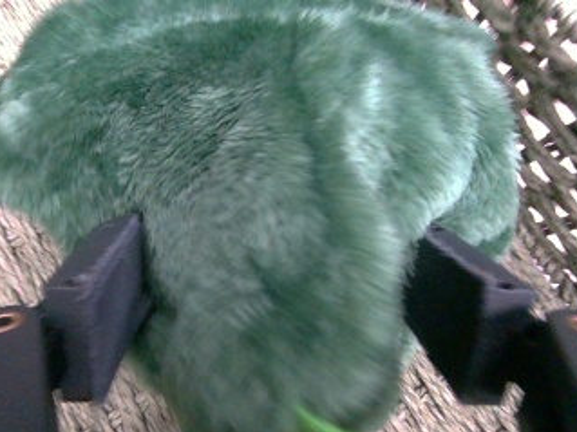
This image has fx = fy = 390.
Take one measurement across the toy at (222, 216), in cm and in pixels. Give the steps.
Real size ≈ 11.5 cm
Endpoints: (33, 216), (516, 216)
Size in the image = 516 − 33 = 483 px
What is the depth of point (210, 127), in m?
0.087
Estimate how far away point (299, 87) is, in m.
0.083
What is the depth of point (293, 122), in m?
0.082
